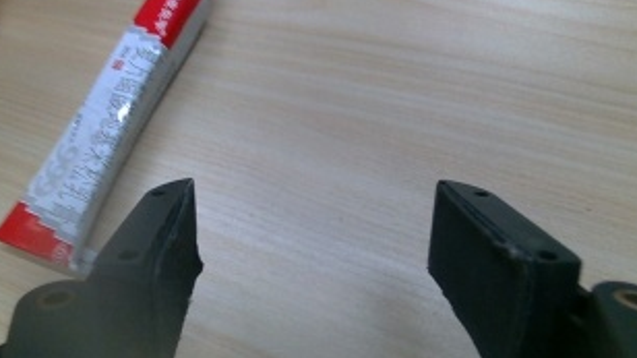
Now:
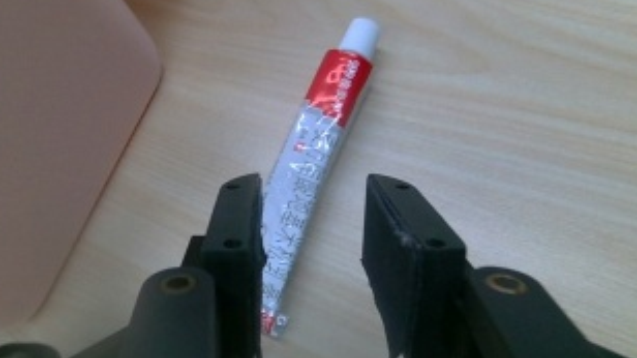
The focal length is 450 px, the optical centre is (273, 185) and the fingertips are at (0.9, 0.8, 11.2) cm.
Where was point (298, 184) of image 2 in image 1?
[113, 101]
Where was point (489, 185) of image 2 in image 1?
[322, 108]
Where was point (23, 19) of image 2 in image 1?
out of view
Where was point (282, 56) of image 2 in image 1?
out of view
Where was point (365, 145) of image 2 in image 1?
[199, 76]
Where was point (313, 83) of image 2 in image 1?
[142, 6]
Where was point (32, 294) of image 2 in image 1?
out of view
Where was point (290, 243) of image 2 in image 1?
[97, 161]
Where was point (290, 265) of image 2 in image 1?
[97, 187]
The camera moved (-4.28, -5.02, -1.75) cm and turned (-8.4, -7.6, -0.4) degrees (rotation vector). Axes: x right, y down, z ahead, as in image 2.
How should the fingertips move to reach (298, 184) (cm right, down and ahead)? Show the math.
Same point in image 1: (113, 101)
Lens distortion: small
With the camera's turn undone = (113, 101) rotated by (8.4, 7.6, 0.4) degrees = (174, 34)
Shift in y = 34 - 184 = -150 px
Pixels from centre = 34 - 185 = -151 px
Depth = (focal length × move down - pixels from centre × move ahead) / shift = (450 × (-5.02) - (-151) × (-1.75)) / (-150) = (-2259 - 264.25) / (-150) = -2523.25 / (-150) = 16.8 cm
Right of the camera = (x - centre x) × depth / focal length = (298 - 273) × 16.8 / 450 = 0.9 cm
Down from the camera = (y - centre y) × depth / focal length = (184 - 185) × 16.8 / 450 = 0.0 cm
From the fingertips = (right, down, depth) - fingertips = (0.9, 0.0, 16.8) - (0.9, 0.8, 11.2) = (0.0, -0.8, 5.6) cm
Between the fingers? no
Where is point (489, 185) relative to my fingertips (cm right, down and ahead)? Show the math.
Same point in image 1: (322, 108)
Lens distortion: small
With the camera's turn undone = (322, 108) rotated by (8.4, 7.6, 0.4) degrees = (388, 36)
Shift in y = 36 - 185 = -149 px
Pixels from centre = 36 - 185 = -149 px
Depth = (focal length × move down - pixels from centre × move ahead) / shift = (450 × (-5.02) - (-149) × (-1.75)) / (-149) = (-2259 - 260.75) / (-149) = -2519.75 / (-149) = 16.9 cm
Right of the camera = (x - centre x) × depth / focal length = (489 - 273) × 16.9 / 450 = 8.1 cm
Down from the camera = (y - centre y) × depth / focal length = (185 - 185) × 16.9 / 450 = 0.0 cm
From the fingertips = (right, down, depth) - fingertips = (8.1, 0.0, 16.9) - (0.9, 0.8, 11.2) = (7.2, -0.8, 5.7) cm
Between the fingers? no
